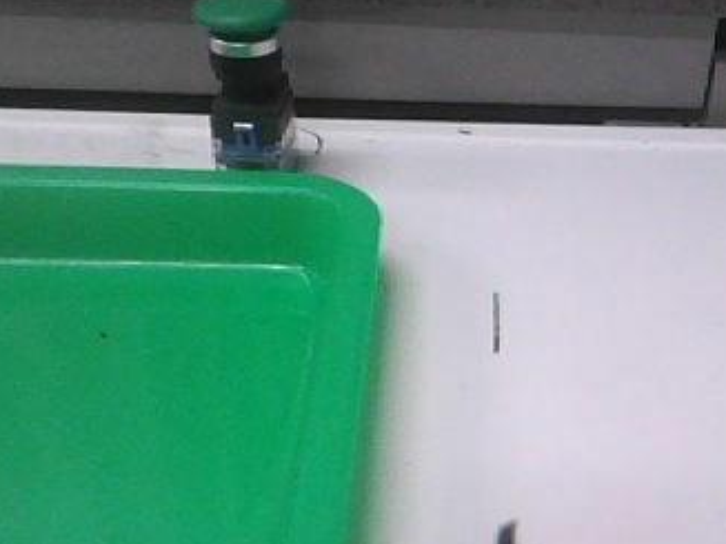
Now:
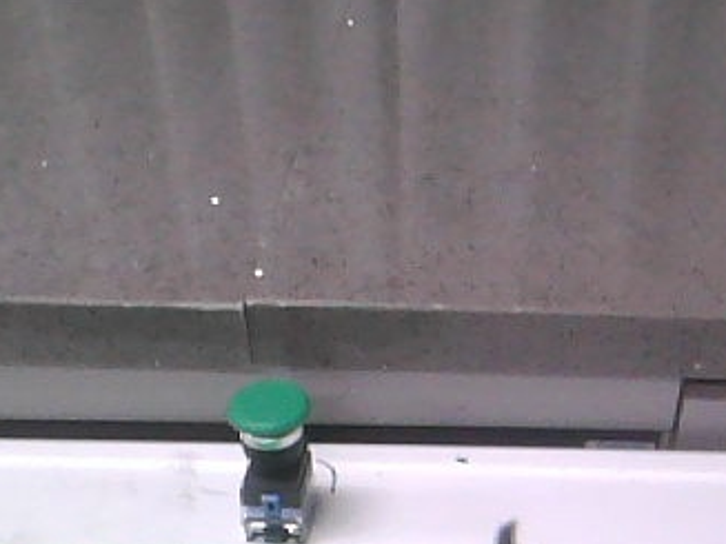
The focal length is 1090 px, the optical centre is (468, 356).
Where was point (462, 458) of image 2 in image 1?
[465, 130]
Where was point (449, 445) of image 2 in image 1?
[450, 120]
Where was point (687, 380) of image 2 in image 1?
[722, 26]
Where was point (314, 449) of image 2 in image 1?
[297, 120]
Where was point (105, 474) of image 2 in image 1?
[59, 133]
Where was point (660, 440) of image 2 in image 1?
[688, 120]
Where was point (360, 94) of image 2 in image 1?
out of view
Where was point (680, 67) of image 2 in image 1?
out of view
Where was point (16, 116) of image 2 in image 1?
out of view
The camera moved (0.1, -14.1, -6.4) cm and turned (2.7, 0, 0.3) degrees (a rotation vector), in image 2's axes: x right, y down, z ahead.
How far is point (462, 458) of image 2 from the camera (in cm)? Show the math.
In image 1: (465, 130)
Lens distortion: small
Corrected for the turn = (465, 130) rotated by (-2.7, 0, -0.3) degrees = (464, 183)
Shift in y = 183 - 458 = -275 px
Pixels from centre = 183 - 356 = -173 px
Depth = (focal length · move down - pixels from centre · move ahead) / shift = (1090 · (-14.1) - (-173) · (-6.4)) / (-275) = (-15369 - 1107.2) / (-275) = -16476.2 / (-275) = 59.9 cm
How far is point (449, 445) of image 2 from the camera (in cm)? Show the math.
In image 1: (450, 120)
Lens distortion: small
Corrected for the turn = (450, 120) rotated by (-2.7, 0, -0.3) degrees = (449, 173)
Shift in y = 173 - 445 = -272 px
Pixels from centre = 173 - 356 = -183 px
Depth = (focal length · move down - pixels from centre · move ahead) / shift = (1090 · (-14.1) - (-183) · (-6.4)) / (-272) = (-15369 - 1171.2) / (-272) = -16540.2 / (-272) = 60.8 cm
